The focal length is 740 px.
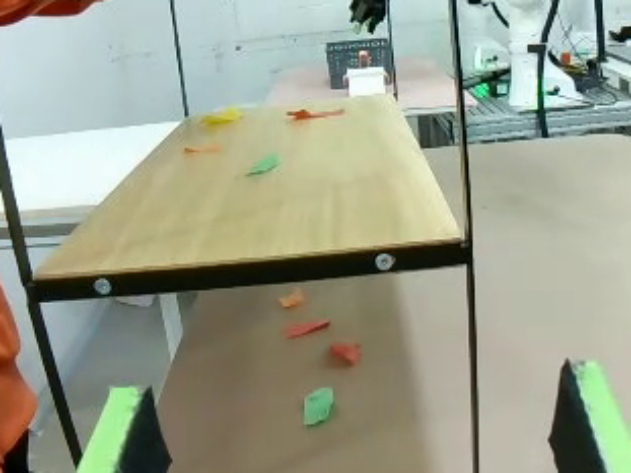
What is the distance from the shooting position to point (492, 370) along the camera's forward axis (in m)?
0.510

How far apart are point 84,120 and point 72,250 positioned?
273.7 cm

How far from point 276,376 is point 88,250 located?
0.229 meters

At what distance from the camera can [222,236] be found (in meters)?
0.351

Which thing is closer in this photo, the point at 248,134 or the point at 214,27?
the point at 248,134

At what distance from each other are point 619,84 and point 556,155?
1.338 metres

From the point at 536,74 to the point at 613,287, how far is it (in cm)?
150.3

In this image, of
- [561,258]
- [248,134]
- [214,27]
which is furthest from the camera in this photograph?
[214,27]

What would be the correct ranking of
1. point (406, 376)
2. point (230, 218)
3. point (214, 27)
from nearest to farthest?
1. point (230, 218)
2. point (406, 376)
3. point (214, 27)

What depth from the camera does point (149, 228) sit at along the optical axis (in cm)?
37.2

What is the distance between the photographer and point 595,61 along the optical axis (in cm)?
235.1

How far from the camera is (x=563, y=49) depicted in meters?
2.522

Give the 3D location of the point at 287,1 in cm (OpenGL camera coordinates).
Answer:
(-13.5, 112.9, -341.4)

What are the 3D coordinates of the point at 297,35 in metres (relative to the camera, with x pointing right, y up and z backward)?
(-0.086, 0.969, -3.466)

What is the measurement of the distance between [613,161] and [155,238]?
2.538 feet

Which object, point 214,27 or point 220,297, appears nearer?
point 220,297

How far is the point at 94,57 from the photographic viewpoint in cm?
308.6

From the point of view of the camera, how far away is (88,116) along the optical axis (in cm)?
295.1

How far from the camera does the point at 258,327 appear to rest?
616mm

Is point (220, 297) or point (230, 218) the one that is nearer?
point (230, 218)

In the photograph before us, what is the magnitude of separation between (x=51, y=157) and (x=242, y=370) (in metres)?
0.949

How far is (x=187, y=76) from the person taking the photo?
3.514m

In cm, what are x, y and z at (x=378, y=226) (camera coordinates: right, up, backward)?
(2.9, 0.4, -33.9)
